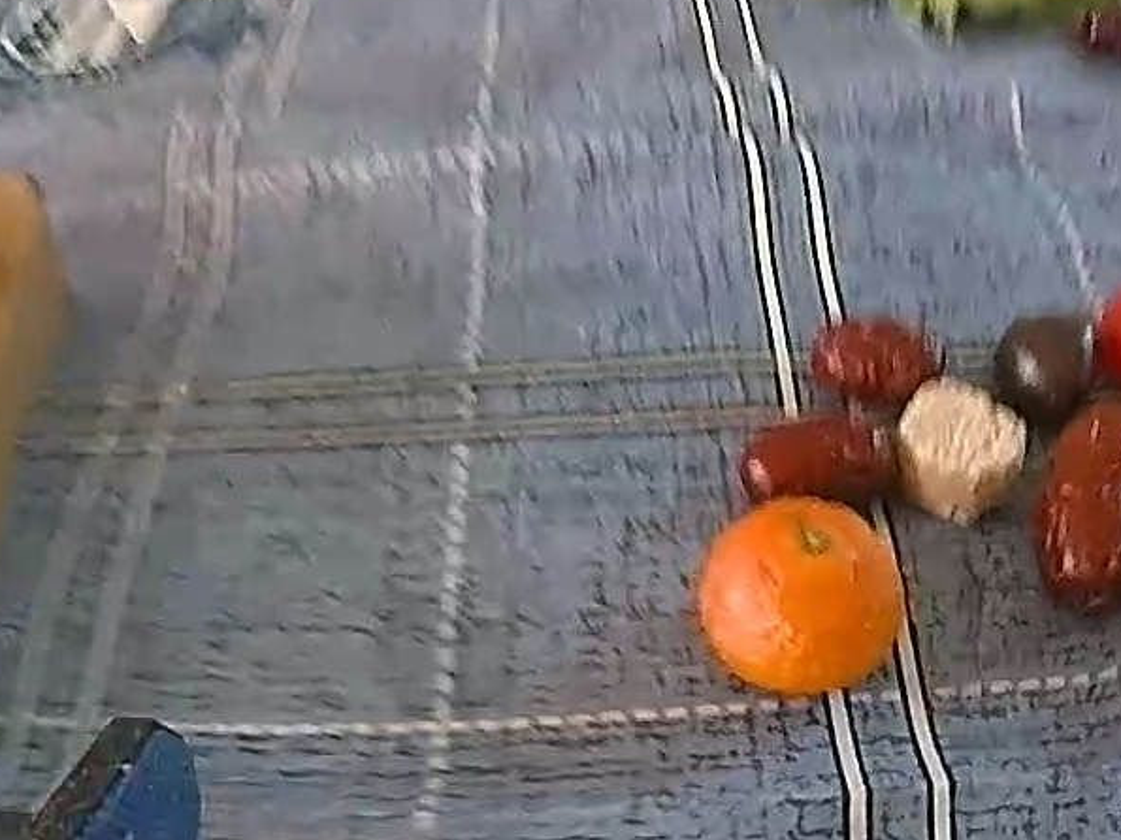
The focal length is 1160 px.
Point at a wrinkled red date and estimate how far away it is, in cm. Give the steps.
Pixel: (873, 364)
Endpoints: (810, 354), (941, 370)
Apparent size = sqrt((941 - 810)^2 + (370 - 354)^2) = 132 px
True size ≈ 2.9 cm
Distance = focal length * true size / apparent size = 1160 * 2.9 / 132 = 25.5 cm
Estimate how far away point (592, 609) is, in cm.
21.9
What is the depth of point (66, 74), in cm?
35.9
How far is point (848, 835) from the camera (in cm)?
18.4
